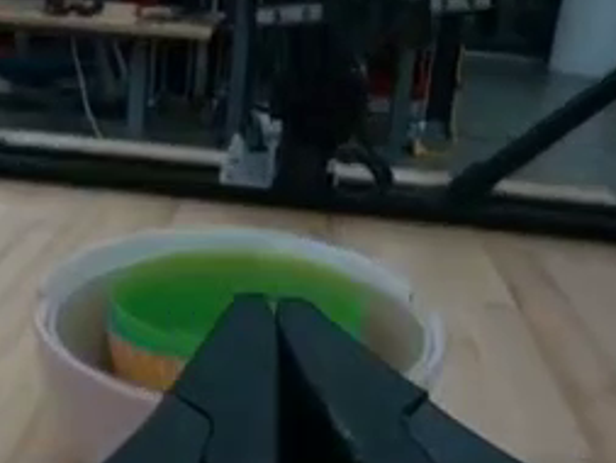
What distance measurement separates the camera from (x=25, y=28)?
9.330 ft

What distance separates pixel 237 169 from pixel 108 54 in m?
2.890

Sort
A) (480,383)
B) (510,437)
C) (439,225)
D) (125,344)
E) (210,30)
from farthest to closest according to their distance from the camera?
(210,30), (439,225), (480,383), (510,437), (125,344)

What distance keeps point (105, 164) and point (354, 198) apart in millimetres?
260

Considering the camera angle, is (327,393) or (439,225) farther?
(439,225)

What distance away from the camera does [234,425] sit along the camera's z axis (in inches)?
2.77

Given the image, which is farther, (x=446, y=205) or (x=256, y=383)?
(x=446, y=205)

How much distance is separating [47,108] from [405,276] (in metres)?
3.306

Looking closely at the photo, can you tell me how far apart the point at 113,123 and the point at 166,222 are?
9.709ft

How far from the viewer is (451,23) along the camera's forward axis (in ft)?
1.963

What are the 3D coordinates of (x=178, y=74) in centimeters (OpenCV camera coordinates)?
(-59.6, -72.0, 355.6)

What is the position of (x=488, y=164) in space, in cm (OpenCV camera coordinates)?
(17.5, -6.6, 79.8)

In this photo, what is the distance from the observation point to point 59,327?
336 mm

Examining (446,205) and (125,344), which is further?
(446,205)

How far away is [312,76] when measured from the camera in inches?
28.54

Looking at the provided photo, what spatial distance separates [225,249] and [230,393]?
35.1cm

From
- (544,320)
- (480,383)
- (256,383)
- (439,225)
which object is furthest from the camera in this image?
(439,225)

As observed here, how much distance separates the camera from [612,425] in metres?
0.486

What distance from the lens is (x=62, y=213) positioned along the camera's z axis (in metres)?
0.703

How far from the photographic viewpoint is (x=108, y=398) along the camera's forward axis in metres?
0.282

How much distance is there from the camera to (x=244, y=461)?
6.4cm

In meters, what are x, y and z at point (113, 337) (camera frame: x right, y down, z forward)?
(-0.087, 0.047, 0.347)

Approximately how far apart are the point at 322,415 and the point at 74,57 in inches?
140.07
